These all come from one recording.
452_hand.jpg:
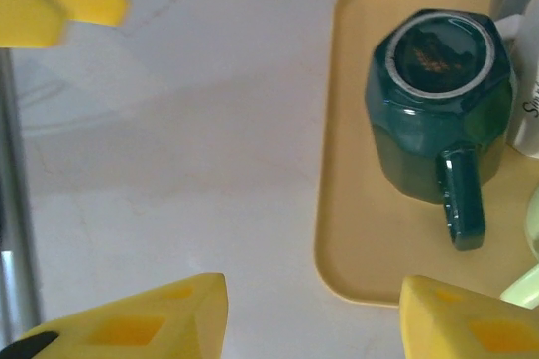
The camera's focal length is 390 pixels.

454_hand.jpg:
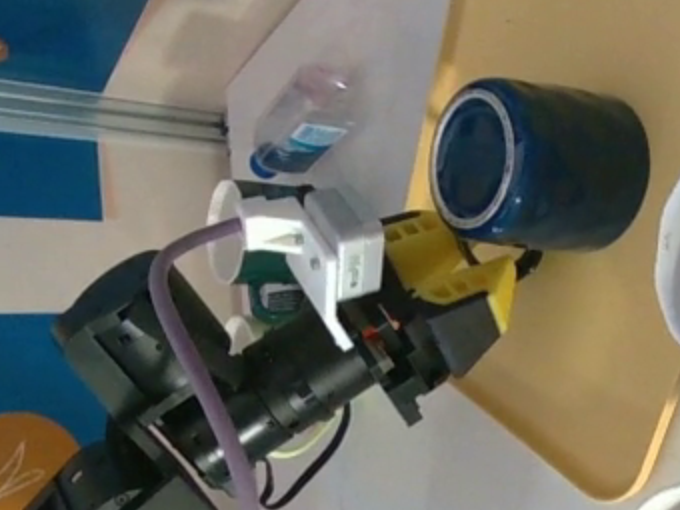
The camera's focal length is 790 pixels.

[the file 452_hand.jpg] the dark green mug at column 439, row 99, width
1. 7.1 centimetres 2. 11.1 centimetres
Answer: 1. 7.1 centimetres
